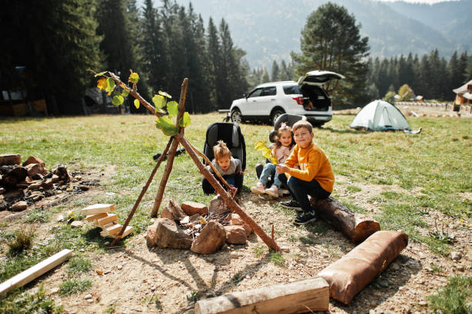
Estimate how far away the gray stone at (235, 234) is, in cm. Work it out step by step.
Endpoints: (225, 234), (247, 234)
True span ≈ 27.2 cm
Span in the image = 247 − 225 = 22 px
Focal length ≈ 250 px
Depth = focal length × true span / span in the image = 250 × 27.2 / 22 = 309.1 cm
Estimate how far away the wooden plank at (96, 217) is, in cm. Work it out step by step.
Endpoints: (86, 219), (107, 214)
True span ≈ 29.7 cm
Span in the image = √((107 − 86)² + (219 − 214)²) = 22 px
Depth = focal length × true span / span in the image = 250 × 29.7 / 22 = 337.5 cm
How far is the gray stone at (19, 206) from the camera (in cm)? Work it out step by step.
Endpoints: (10, 208), (27, 204)
True span ≈ 29.7 cm
Span in the image = √((27 − 10)² + (208 − 204)²) = 17 px
Depth = focal length × true span / span in the image = 250 × 29.7 / 17 = 436.8 cm
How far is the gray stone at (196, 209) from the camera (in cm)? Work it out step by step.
Endpoints: (181, 208), (208, 208)
True span ≈ 39.9 cm
Span in the image = 208 − 181 = 27 px
Depth = focal length × true span / span in the image = 250 × 39.9 / 27 = 369.4 cm
